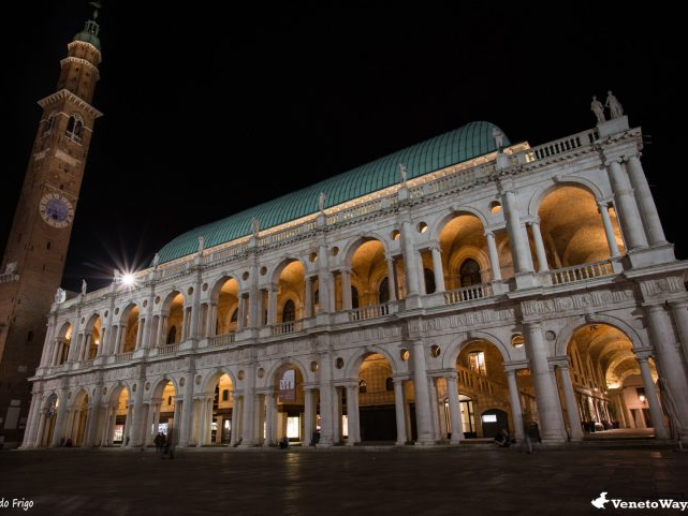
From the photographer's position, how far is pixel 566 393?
19357 mm

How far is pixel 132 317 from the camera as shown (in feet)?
149

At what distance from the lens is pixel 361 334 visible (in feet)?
85.6

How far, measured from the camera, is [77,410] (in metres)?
41.1

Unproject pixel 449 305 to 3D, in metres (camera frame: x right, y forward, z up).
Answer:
(5.49, 23.10, -2.47)

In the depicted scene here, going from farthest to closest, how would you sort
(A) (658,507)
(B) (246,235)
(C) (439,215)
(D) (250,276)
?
(B) (246,235)
(D) (250,276)
(C) (439,215)
(A) (658,507)

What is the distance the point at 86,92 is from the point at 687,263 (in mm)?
63980

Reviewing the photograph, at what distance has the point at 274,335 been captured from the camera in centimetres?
2967

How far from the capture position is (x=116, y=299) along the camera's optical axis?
41023 millimetres

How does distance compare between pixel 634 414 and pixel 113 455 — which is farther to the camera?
pixel 634 414

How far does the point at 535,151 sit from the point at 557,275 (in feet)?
22.1

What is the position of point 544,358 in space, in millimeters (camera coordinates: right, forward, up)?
(9125, 20151, -4593)

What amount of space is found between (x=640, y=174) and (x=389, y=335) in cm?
1452

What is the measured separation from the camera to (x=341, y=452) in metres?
22.3

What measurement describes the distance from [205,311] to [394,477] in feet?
88.5

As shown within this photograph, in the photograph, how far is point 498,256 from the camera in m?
25.3

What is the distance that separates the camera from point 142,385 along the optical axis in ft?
117

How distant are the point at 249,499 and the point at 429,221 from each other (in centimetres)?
1981

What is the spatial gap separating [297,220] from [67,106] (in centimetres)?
3780

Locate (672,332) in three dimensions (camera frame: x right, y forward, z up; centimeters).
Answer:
(1329, 1796, -300)

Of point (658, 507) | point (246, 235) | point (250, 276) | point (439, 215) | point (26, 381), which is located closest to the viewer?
point (658, 507)

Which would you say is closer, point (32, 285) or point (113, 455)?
point (113, 455)
